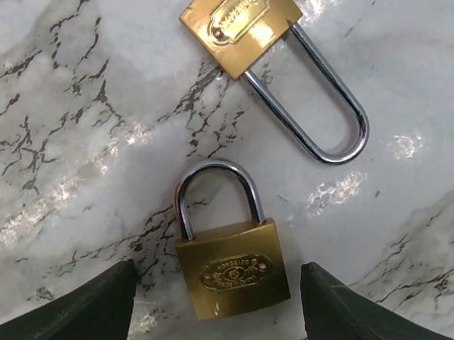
Prompt: How far would my fingertips travel in a straight line to get to the brass padlock seen at column 230, row 263? Give it in centimetres. A rough figure will do.
Response: 1 centimetre.

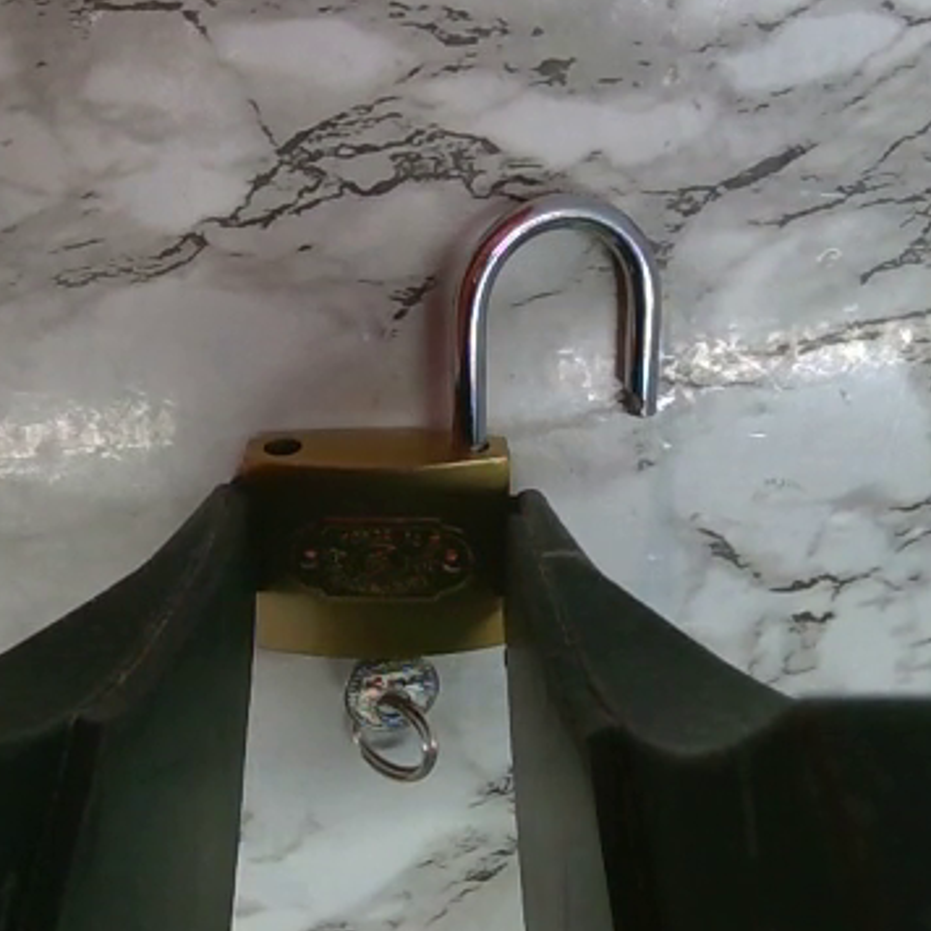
Prompt: How far would my fingertips travel in a straight line to get to the shackle seen at column 555, row 213? Give it in centimetres. A rough figure will do.
Response: 5 centimetres.

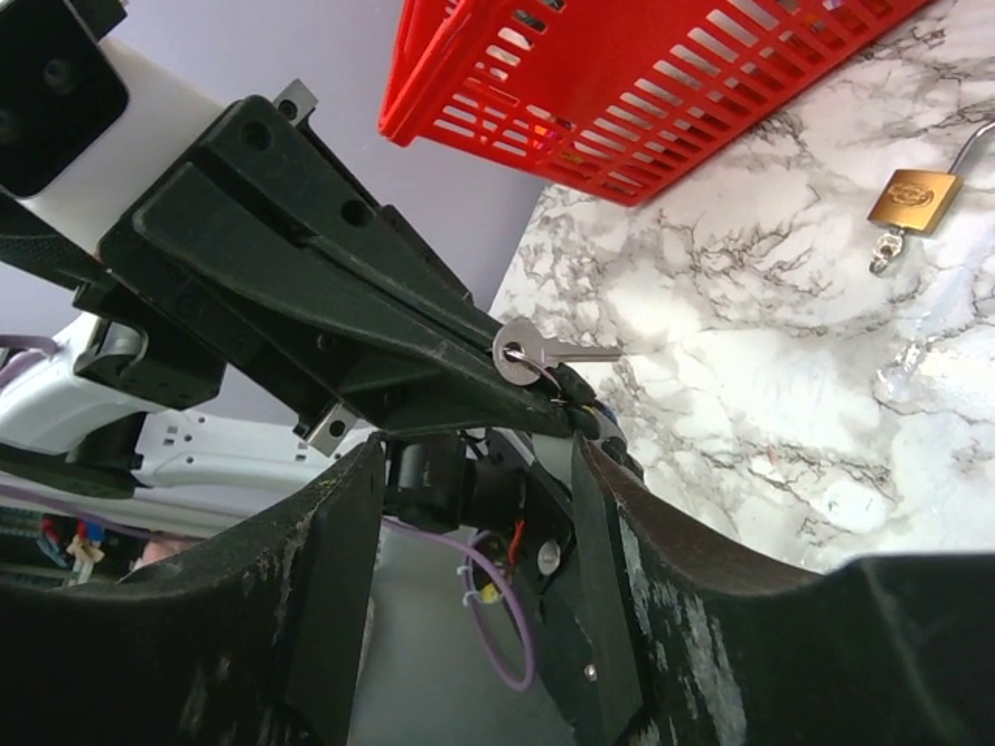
Prompt: How far would my fingertips travel in a straight line to get to the brass padlock seen at column 913, row 202? Give it in centimetres. A rough figure will do.
Response: 31 centimetres.

